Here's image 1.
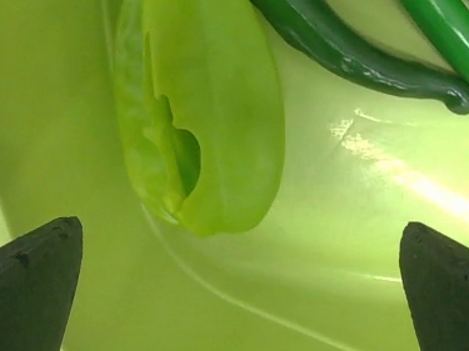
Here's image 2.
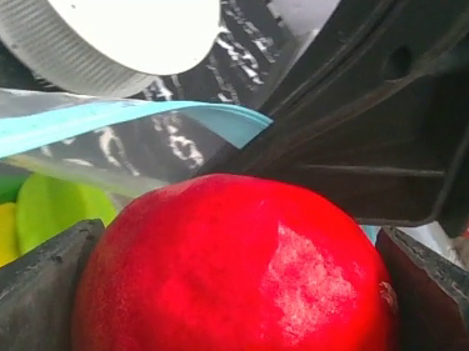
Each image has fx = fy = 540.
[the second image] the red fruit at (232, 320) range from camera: 9.7 centimetres
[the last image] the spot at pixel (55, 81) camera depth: 41.3 centimetres
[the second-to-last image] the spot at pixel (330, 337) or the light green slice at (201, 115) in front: The light green slice at (201, 115)
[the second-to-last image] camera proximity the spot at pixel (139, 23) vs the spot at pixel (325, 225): The spot at pixel (139, 23)
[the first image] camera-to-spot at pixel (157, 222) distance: 23.4 centimetres
